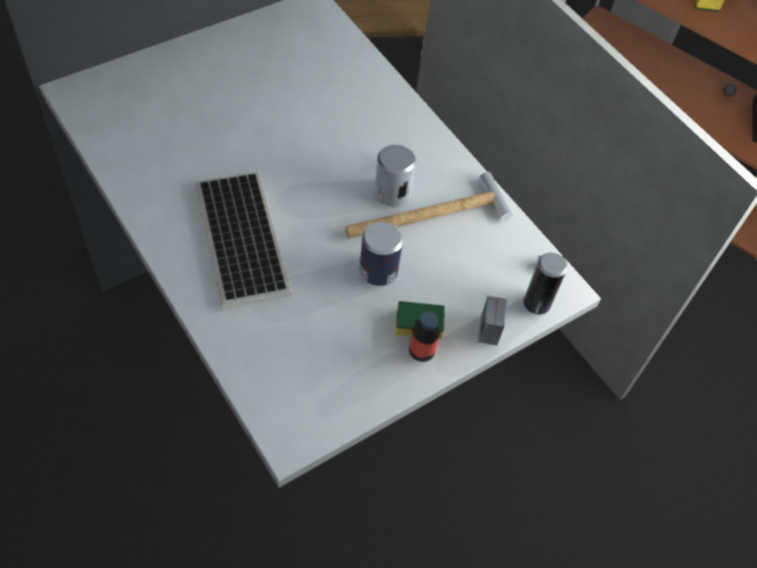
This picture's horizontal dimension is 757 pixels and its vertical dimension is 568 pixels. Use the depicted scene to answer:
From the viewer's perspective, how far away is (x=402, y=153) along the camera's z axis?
1.710 m

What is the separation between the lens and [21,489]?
2.205 m

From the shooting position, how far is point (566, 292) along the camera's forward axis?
1.691 meters

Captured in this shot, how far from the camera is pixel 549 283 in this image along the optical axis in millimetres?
1567

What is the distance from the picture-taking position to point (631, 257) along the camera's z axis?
7.058 ft

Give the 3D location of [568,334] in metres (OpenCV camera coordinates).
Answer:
(0.547, 0.146, 2.557)

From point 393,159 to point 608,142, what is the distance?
61.2 centimetres

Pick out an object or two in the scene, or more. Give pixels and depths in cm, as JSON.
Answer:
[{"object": "box", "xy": [492, 320], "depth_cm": 156.4}]

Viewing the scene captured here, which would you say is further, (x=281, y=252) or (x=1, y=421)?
(x=1, y=421)

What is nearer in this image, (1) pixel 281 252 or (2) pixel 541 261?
(2) pixel 541 261

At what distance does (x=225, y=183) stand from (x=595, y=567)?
1.314 meters

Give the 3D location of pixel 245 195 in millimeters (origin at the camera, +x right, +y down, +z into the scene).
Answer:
(-261, -174, 1743)

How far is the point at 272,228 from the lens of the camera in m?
1.707

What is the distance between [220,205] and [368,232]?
1.055 ft

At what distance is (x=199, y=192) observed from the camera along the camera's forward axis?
68.59 inches

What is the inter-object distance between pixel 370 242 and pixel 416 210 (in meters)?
0.194

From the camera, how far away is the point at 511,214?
5.789 ft

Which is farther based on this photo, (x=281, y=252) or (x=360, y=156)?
(x=360, y=156)
